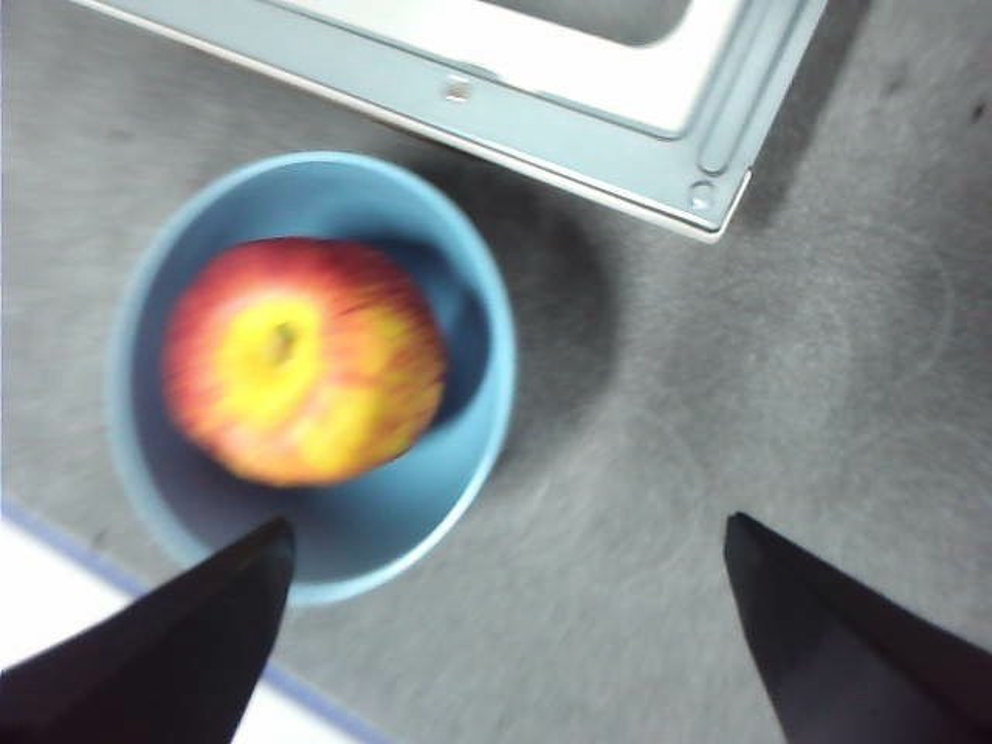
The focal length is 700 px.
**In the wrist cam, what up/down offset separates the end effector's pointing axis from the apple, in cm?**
Up by 1.0 centimeters.

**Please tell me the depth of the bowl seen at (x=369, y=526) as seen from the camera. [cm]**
About 20.5 centimeters.

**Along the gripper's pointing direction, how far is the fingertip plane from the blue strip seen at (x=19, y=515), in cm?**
About 13.8 centimeters.

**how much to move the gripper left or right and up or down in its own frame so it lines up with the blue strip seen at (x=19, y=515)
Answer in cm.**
Left by 19.8 centimeters, then down by 8.5 centimeters.

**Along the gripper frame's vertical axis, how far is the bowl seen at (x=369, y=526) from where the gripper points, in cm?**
Down by 4.5 centimeters.

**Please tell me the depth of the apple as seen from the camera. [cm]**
About 17.9 centimeters.

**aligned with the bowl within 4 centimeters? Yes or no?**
No.

